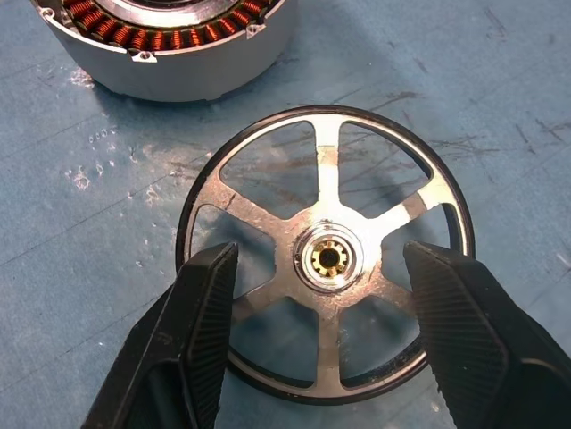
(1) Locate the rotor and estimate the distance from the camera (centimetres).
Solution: column 326, row 256, 10 cm
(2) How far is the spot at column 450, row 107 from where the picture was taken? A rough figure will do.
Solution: 15 cm
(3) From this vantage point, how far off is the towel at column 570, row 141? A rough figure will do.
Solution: I can't tell, because I don't see any towel.
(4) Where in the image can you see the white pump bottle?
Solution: The camera can't see the white pump bottle from here.
